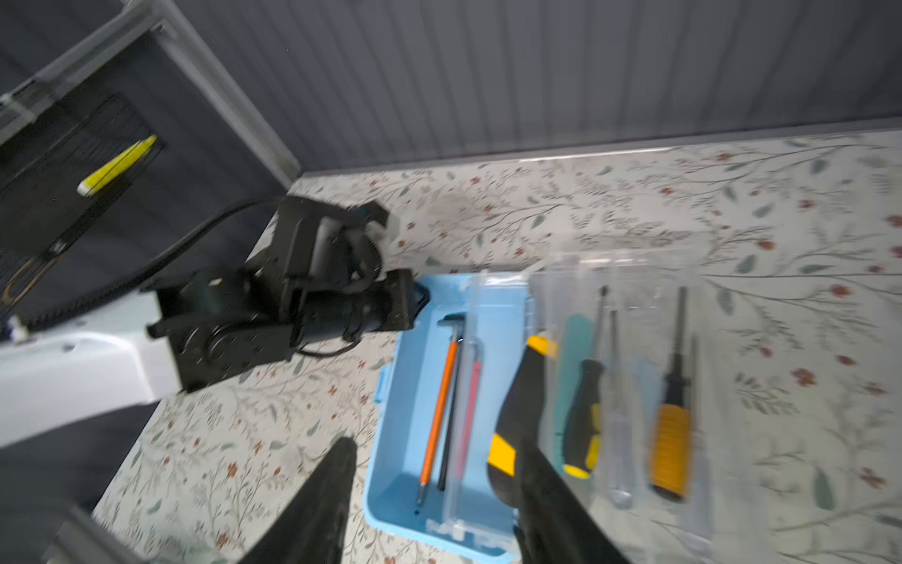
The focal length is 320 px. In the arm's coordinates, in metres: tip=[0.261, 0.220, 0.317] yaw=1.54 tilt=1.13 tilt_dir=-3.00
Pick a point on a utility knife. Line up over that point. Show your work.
Utility knife: at (517, 415)
Where the gripper would land: (529, 503)
Error right in the picture: about 0.008 m (measured parallel to the ground, though from here the point appears left of the landing spot)
Error up in the picture: about 0.060 m
Picture right, in the arm's axes = (cos(yaw), sin(yaw)) = (cos(1.54), sin(1.54)) = (0.031, 1.000)
Picture up, in the arm's axes = (-sin(yaw), cos(yaw)) = (-1.000, 0.031)
Move = error right * picture right + error up * picture up = 0.008 * (0.031, 1.000) + 0.060 * (-1.000, 0.031) = (-0.060, 0.010) m
Goal = tip + move = (0.261, 0.220) + (-0.060, 0.010) = (0.201, 0.230) m
Distance to move = sqrt((-0.060)^2 + 0.010^2) = 0.061 m
Lined up already (within 0.02 m)? 0.061 >= 0.02, so no
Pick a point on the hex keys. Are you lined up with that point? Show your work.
Hex keys: at (439, 415)
Where the gripper would land: (529, 503)
Error right in the picture: about -0.092 m
Error up in the picture: about 0.086 m
Picture right, in the arm's axes = (cos(yaw), sin(yaw)) = (cos(1.54), sin(1.54)) = (0.031, 1.000)
Picture up, in the arm's axes = (-sin(yaw), cos(yaw)) = (-1.000, 0.031)
Move = error right * picture right + error up * picture up = -0.092 * (0.031, 1.000) + 0.086 * (-1.000, 0.031) = (-0.089, -0.089) m
Goal = tip + move = (0.261, 0.220) + (-0.089, -0.089) = (0.172, 0.131) m
Distance to move = sqrt((-0.089)^2 + (-0.089)^2) = 0.126 m
Lined up (within 0.02 m)? 0.126 >= 0.02, so no
